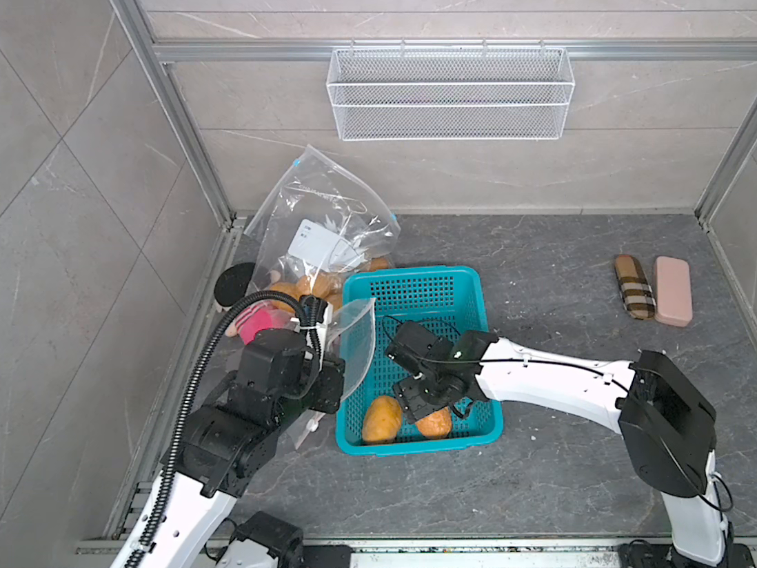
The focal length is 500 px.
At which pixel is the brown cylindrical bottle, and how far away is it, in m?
(638, 294), 1.048 m
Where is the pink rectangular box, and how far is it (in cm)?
(673, 307), 103.1 cm
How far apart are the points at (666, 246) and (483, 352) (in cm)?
74.8
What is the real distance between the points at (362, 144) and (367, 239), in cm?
24.0
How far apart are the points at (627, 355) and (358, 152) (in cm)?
71.7
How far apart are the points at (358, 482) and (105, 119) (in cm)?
73.2
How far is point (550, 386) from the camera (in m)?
0.551
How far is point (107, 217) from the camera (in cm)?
84.8
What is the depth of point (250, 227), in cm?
111.5
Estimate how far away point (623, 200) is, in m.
1.252
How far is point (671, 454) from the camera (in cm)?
47.8
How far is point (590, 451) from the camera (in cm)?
87.5
